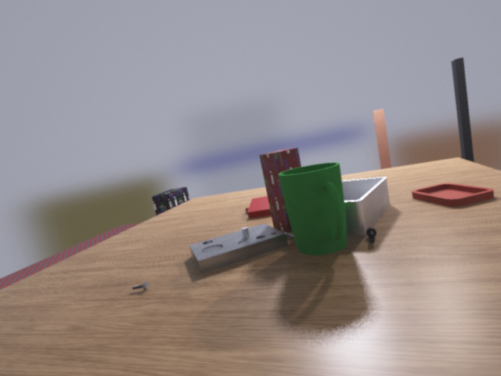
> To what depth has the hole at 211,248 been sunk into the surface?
0.3 cm
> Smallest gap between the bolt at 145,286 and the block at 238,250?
8.0 cm
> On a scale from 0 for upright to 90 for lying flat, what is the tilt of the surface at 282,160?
0 deg
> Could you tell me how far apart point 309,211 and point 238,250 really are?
13.8 cm
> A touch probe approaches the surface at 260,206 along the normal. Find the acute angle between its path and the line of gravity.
13 deg
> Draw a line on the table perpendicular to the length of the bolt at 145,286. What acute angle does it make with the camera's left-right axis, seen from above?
85 deg
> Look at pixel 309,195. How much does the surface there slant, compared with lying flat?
88 deg
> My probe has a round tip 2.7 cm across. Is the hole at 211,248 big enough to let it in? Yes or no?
Yes
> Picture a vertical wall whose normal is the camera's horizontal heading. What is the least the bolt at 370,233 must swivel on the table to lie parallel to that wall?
70 deg
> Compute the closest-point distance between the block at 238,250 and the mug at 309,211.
1.9 cm
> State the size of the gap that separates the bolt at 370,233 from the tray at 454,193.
18.0 cm
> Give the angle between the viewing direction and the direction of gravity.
82 deg
